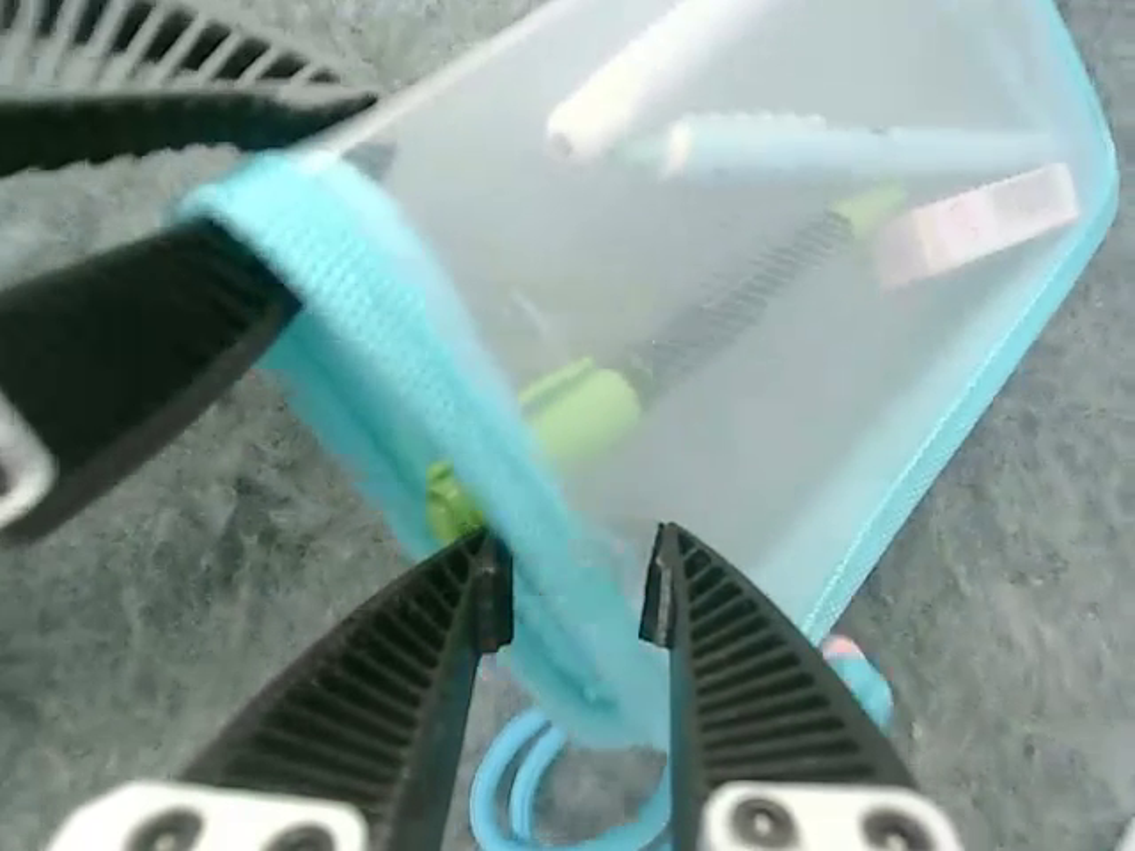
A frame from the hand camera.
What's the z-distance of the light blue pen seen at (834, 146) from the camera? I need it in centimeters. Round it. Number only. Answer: 20
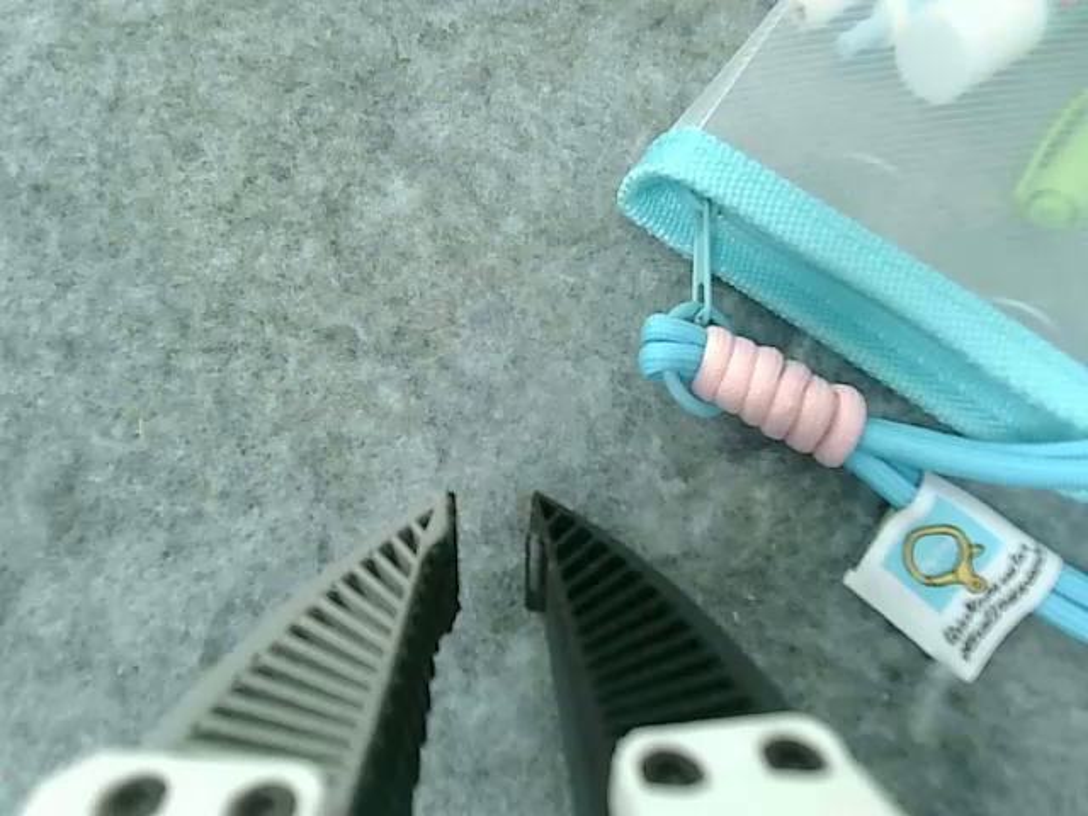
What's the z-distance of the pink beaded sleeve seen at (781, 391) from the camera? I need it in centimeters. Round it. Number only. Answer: 14
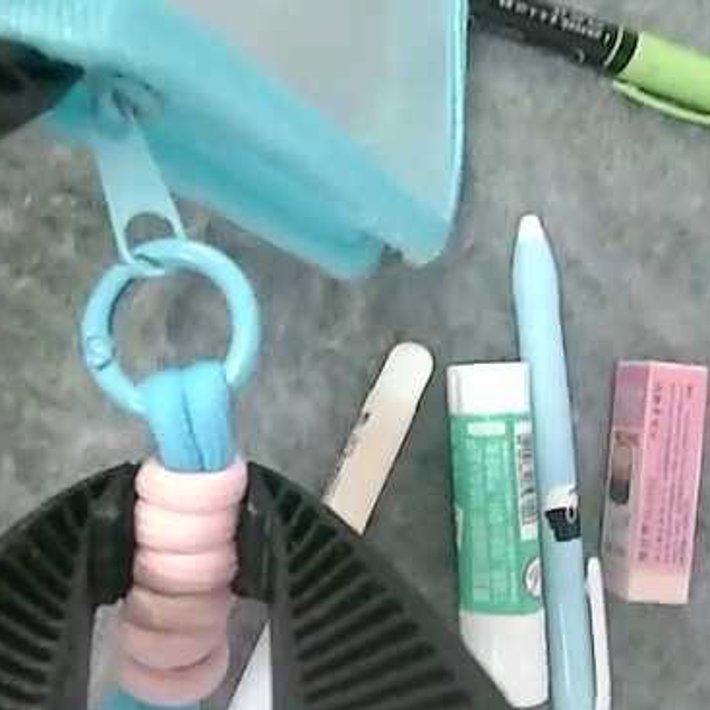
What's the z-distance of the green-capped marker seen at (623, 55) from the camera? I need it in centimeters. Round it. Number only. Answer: 23
